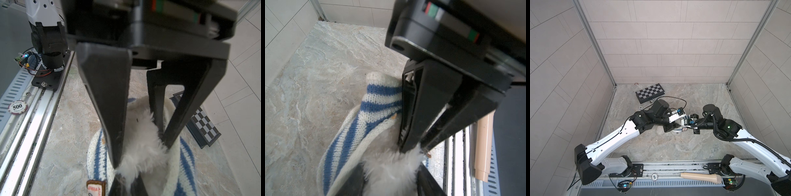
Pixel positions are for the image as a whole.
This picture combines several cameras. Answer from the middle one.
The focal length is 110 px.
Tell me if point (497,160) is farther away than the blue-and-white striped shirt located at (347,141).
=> yep
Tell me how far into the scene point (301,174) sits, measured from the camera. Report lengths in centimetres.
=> 30.0
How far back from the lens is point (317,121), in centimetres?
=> 36.9
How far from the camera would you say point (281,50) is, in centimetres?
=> 48.5
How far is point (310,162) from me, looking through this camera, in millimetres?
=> 314
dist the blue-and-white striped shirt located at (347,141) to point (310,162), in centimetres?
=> 35.2
